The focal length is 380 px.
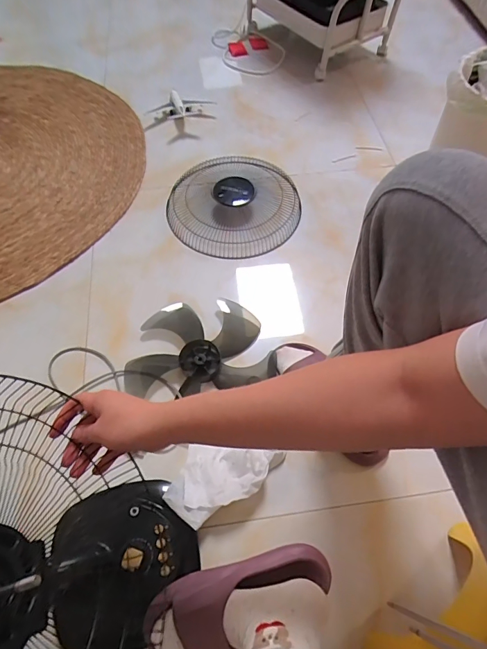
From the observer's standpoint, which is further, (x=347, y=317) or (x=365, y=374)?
(x=347, y=317)

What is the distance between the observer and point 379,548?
0.604 m

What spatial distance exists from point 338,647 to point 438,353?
49.7 cm

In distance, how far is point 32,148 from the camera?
3.416 ft

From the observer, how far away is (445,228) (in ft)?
0.962

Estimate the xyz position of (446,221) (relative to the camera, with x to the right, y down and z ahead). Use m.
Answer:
(0.154, -0.078, 0.292)

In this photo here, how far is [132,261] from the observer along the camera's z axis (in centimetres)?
86.2

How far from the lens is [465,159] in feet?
0.992

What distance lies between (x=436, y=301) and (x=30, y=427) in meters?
0.400

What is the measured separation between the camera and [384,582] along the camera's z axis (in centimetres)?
58.6

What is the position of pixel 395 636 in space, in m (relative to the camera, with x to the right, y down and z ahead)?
(0.197, 0.404, 0.496)

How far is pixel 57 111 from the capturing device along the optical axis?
1128mm

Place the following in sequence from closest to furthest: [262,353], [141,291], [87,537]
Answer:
[87,537], [262,353], [141,291]

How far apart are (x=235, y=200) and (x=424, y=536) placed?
2.497 feet

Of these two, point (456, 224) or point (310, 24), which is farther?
point (310, 24)

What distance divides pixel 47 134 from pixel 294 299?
2.797 feet

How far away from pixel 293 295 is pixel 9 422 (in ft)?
1.931

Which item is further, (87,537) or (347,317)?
(87,537)

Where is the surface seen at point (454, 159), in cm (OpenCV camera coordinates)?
(16.7, -13.1, 30.3)

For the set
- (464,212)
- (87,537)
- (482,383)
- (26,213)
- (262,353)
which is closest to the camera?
(482,383)

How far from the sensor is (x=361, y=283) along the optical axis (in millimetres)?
388

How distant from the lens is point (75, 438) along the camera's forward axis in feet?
1.368

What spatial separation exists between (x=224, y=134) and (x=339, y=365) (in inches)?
37.09
